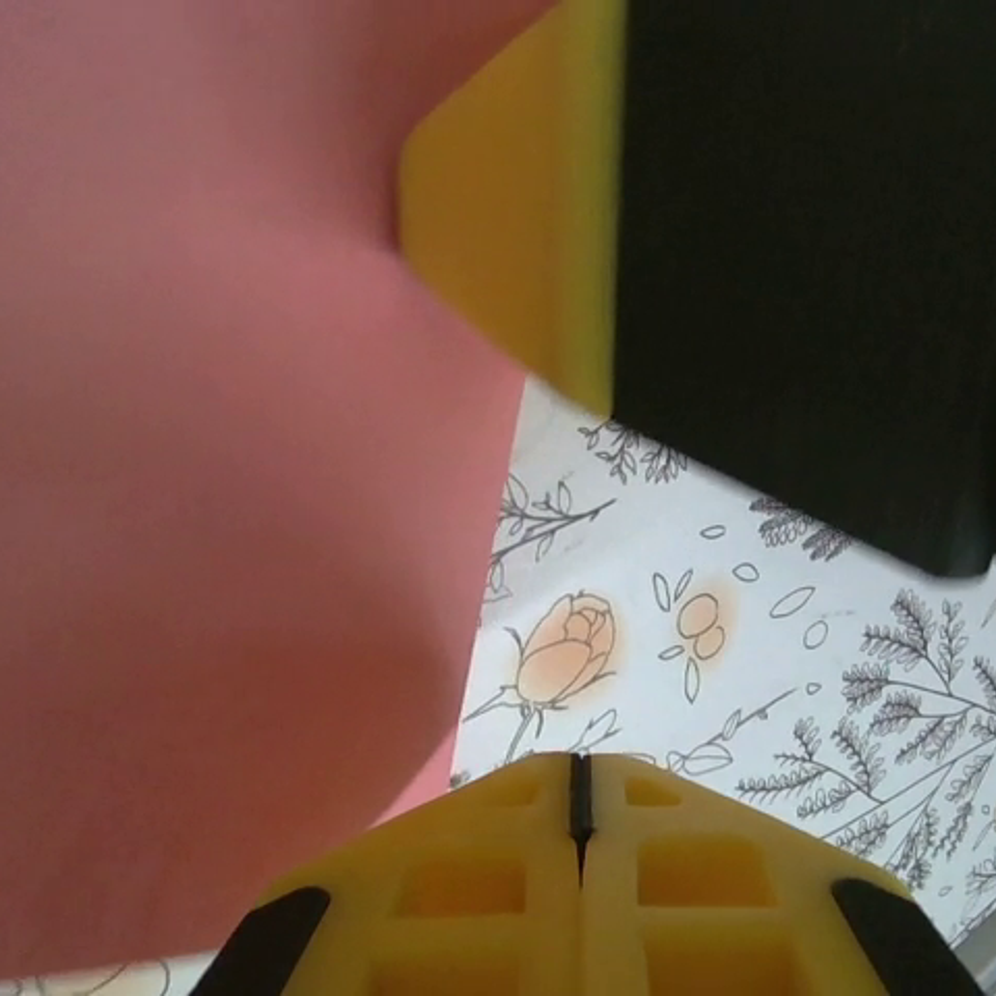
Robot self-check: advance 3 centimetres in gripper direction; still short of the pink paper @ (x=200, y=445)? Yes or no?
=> no
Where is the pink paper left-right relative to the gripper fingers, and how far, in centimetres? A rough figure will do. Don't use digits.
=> four centimetres to the left
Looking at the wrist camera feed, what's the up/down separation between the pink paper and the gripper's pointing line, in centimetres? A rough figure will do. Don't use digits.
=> four centimetres up
